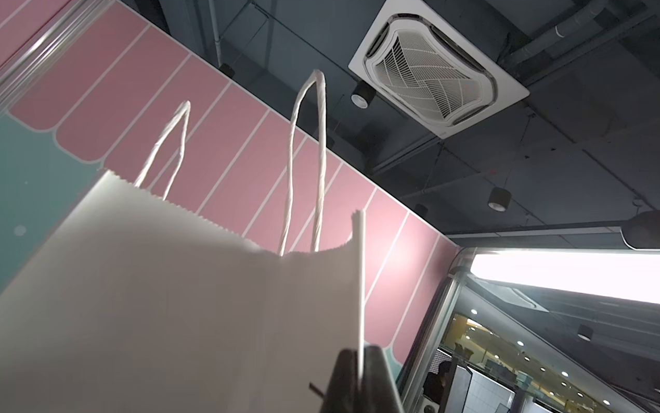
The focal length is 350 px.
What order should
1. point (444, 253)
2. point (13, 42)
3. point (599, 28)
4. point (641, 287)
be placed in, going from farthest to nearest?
point (599, 28)
point (444, 253)
point (13, 42)
point (641, 287)

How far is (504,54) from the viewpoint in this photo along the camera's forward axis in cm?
192.1

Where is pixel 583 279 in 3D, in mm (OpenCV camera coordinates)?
(405, 108, 541)

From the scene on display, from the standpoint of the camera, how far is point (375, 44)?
86.89 inches

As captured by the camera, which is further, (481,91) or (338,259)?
(481,91)

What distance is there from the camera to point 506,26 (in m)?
1.884

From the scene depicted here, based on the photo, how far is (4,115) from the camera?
70.3cm

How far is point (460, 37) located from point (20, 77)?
70.92 inches

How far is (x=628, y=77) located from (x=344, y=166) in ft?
6.185

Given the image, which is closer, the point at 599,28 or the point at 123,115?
the point at 123,115

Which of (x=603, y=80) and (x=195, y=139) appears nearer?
(x=195, y=139)

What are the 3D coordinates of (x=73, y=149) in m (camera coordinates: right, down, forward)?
(-0.507, -0.109, 0.724)

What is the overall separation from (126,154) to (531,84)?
6.940 feet

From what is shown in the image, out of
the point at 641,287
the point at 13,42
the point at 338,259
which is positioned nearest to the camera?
the point at 338,259

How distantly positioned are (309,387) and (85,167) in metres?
0.782

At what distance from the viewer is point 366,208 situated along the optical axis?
84.9 centimetres

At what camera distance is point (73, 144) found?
725 mm

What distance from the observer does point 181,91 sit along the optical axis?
0.774 meters

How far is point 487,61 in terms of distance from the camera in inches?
70.75

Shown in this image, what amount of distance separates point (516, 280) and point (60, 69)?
995 millimetres

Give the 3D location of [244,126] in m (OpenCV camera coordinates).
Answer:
(-0.192, -0.174, 0.798)

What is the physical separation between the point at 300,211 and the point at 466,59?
158.5 centimetres

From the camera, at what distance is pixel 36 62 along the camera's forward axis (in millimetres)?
704
